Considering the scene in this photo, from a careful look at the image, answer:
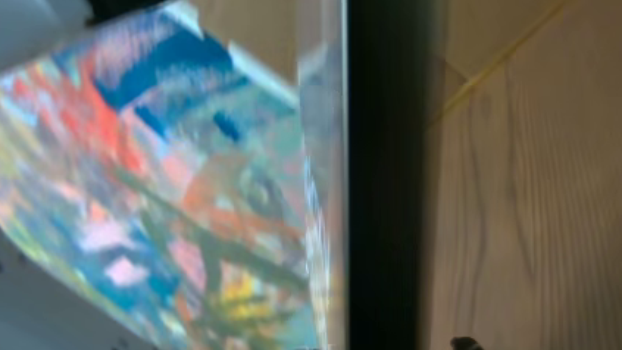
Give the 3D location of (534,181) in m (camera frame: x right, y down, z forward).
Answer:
(0.213, 0.006, 0.432)

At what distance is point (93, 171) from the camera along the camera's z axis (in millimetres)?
1137

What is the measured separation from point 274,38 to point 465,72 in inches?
12.25

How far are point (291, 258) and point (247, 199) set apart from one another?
7.08 inches

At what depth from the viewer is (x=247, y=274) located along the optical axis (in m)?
1.19

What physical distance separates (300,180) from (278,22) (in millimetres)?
312

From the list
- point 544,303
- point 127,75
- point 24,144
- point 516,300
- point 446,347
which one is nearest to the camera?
point 544,303

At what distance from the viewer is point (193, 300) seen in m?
1.33

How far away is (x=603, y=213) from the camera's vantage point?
1.076 feet

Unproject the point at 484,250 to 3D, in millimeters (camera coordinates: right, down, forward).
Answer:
(167, 73, 439)

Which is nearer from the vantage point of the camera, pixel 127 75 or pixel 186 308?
pixel 127 75

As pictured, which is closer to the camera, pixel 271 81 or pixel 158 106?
pixel 271 81

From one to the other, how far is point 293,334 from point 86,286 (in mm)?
617

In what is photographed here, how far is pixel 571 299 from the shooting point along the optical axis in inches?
12.15

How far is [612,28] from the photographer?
471mm

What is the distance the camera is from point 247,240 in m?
1.12

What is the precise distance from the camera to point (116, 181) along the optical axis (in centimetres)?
113.5

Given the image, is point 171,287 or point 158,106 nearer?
point 158,106

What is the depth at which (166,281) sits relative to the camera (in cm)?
131.3

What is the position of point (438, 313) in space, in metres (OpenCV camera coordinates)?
(0.123, 0.134, 0.441)

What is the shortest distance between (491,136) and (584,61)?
0.13 metres

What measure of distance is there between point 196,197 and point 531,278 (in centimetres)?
84.6

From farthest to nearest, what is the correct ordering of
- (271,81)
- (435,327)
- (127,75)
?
(127,75)
(271,81)
(435,327)
